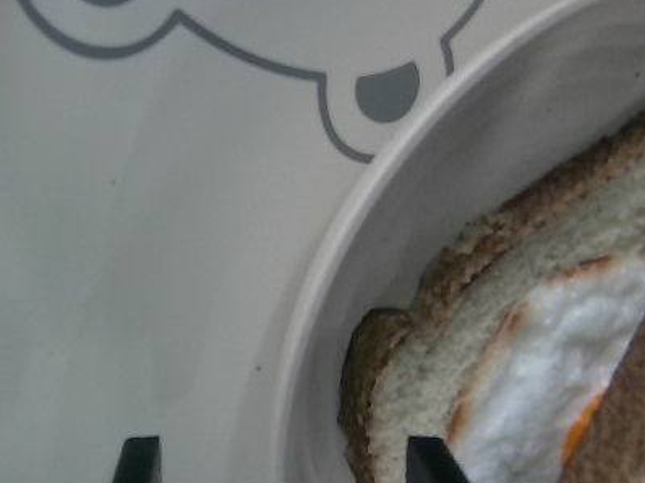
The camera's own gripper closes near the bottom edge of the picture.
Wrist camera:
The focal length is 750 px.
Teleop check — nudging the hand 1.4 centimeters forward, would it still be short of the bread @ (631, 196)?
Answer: Yes
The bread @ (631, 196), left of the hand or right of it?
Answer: The bread @ (631, 196)? right.
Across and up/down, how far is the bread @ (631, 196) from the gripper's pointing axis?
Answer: It's 8.6 centimeters to the right and 5.8 centimeters up in the gripper's frame.
